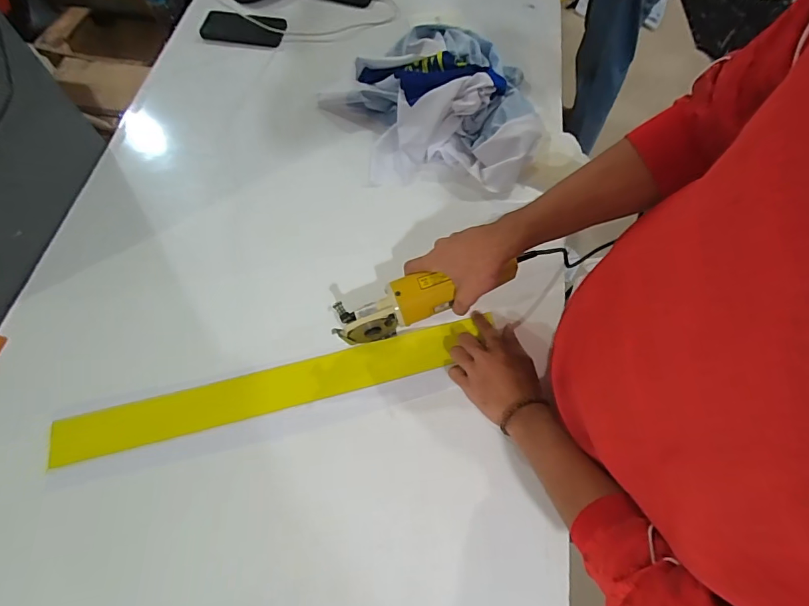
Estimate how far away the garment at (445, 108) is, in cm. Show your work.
Endpoints: (320, 105), (533, 105)
Actual size ≈ 36.6 cm
Size in the image = 533 - 320 = 213 px
Focal length ≈ 430 px
Distance = focal length * actual size / size in the image = 430 * 36.6 / 213 = 73.9 cm
